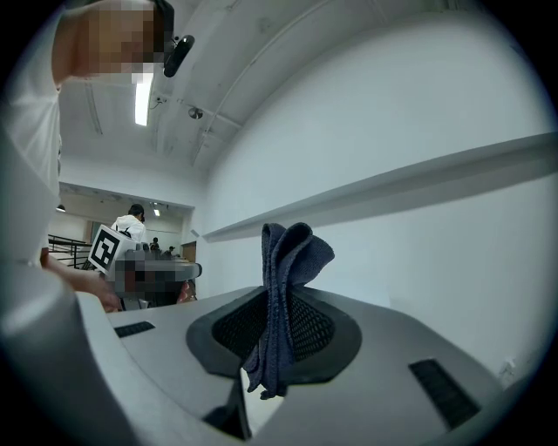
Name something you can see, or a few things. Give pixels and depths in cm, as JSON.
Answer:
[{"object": "cloth", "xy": [284, 295], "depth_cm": 8.5}]

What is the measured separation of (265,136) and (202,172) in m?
2.452

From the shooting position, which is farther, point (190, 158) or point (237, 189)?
point (190, 158)

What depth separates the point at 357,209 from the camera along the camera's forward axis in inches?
27.01

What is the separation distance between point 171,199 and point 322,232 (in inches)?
117.93

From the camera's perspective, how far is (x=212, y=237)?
8.058 ft

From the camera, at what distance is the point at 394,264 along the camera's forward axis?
1.631 ft

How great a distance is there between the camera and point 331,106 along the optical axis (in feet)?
2.305

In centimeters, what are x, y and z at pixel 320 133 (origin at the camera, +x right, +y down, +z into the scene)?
(28.7, -56.4, 75.3)

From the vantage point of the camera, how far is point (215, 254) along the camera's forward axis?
219.2 cm

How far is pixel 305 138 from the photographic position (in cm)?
84.1

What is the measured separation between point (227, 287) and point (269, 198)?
1.477 meters

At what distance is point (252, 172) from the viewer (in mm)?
1308

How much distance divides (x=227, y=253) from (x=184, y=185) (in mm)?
2040

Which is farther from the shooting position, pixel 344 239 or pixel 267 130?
pixel 267 130

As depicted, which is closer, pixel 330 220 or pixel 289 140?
pixel 330 220

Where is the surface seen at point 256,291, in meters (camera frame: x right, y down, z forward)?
(-0.015, 0.053, 0.089)

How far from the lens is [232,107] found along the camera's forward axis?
1518 millimetres
